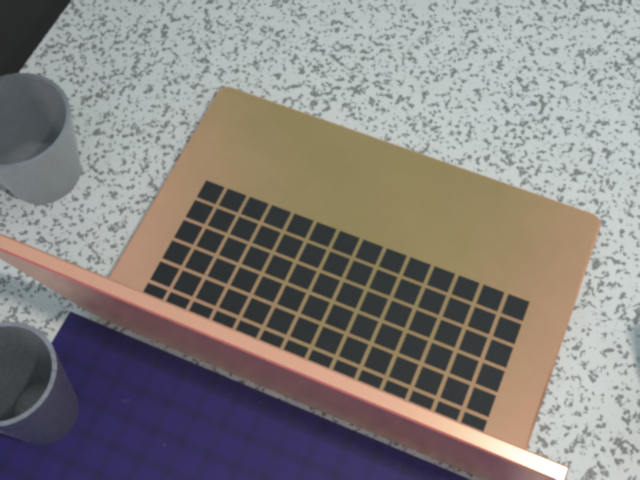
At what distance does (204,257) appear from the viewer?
656 mm

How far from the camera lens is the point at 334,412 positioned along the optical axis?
1.872 ft

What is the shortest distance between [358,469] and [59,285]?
236mm

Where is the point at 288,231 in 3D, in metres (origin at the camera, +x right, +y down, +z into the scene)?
(-0.024, -0.006, 0.664)

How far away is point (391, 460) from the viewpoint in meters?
0.598

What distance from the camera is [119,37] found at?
0.768 metres

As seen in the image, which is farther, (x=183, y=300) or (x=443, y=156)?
(x=443, y=156)

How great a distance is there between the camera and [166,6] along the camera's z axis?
782 millimetres

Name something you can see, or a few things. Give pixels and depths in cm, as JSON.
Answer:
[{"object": "cup", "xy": [31, 134], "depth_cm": 70.5}]

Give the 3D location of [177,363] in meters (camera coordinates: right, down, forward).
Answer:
(-0.103, 0.089, 0.632)

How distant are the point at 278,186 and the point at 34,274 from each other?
0.228m

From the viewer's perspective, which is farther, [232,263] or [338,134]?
[338,134]

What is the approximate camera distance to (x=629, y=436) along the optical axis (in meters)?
0.602

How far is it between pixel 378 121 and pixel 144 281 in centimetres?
23.2

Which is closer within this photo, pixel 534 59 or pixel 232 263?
pixel 232 263

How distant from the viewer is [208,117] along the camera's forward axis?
2.341 ft

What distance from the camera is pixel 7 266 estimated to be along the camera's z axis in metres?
0.671

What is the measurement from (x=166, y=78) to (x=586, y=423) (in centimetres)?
43.5
